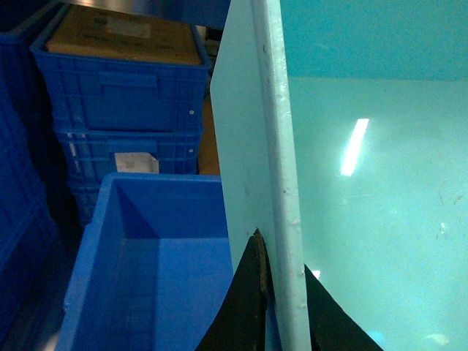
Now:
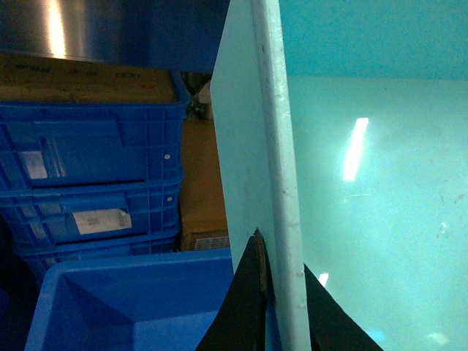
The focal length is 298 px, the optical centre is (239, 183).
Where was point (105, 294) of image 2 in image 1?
[142, 205]
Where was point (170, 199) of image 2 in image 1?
[191, 150]
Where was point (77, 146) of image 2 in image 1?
[126, 96]
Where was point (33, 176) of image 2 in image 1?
[91, 119]
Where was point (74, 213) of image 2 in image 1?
[116, 155]
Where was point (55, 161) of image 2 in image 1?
[108, 107]
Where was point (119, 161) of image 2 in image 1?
[155, 112]
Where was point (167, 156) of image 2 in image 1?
[192, 112]
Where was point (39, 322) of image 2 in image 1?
[101, 204]
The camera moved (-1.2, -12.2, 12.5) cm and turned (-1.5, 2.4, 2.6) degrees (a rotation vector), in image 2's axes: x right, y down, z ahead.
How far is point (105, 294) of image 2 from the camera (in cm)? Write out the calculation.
In image 1: (142, 205)
Lens distortion: small
Corrected for the turn = (142, 205) rotated by (1.5, -2.4, -2.6) degrees = (129, 202)
Shift in y = 202 - 294 = -92 px
Pixels from centre = 202 - 183 = 19 px
Depth = (focal length * move down - pixels from centre * move ahead) / shift = (298 * (-12.2) - 19 * 12.5) / (-92) = (-3635.6 - 237.5) / (-92) = -3873.1 / (-92) = 42.1 cm
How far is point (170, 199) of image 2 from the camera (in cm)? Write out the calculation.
In image 1: (191, 150)
Lens distortion: small
Corrected for the turn = (191, 150) rotated by (1.5, -2.4, -2.6) degrees = (176, 144)
Shift in y = 144 - 199 = -55 px
Pixels from centre = 144 - 183 = -39 px
Depth = (focal length * move down - pixels from centre * move ahead) / shift = (298 * (-12.2) - (-39) * 12.5) / (-55) = (-3635.6 - (-487.5)) / (-55) = -3148.1 / (-55) = 57.2 cm
